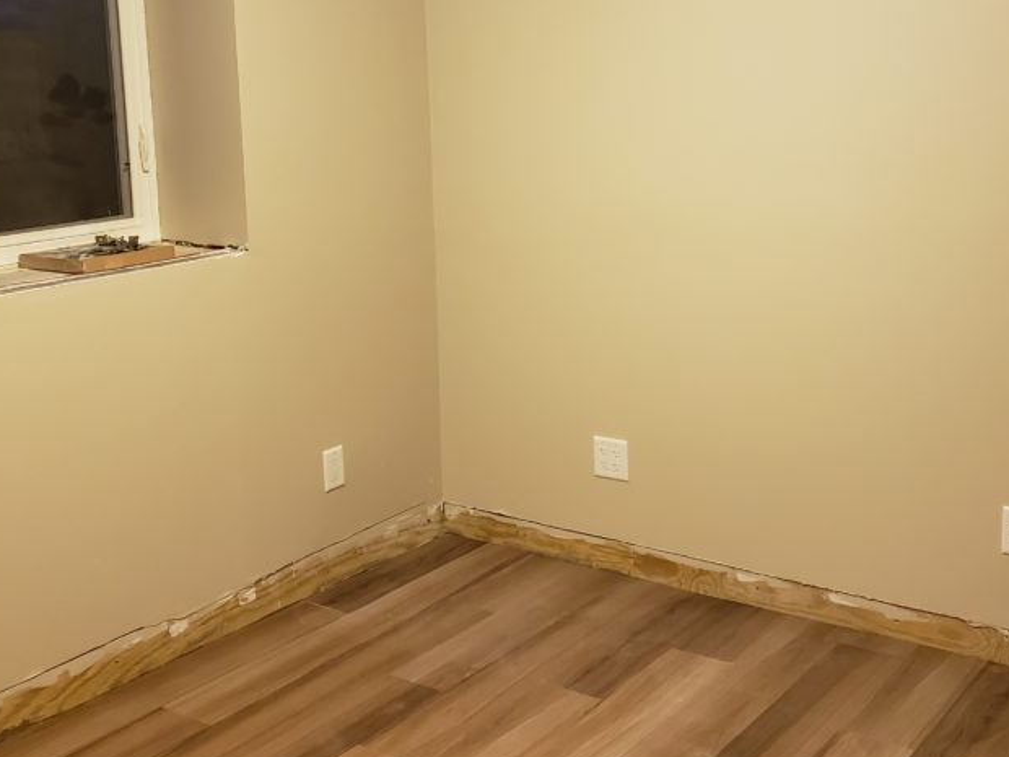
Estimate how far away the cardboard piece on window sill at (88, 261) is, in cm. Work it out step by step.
Edge pixels: (18, 264), (176, 254)
True size ≈ 35.2 cm
Apparent size = √((176 - 18)² + (264 - 254)²) = 158 px
Focal length ≈ 1300 px
Depth = focal length × true size / apparent size = 1300 × 35.2 / 158 = 289.6 cm
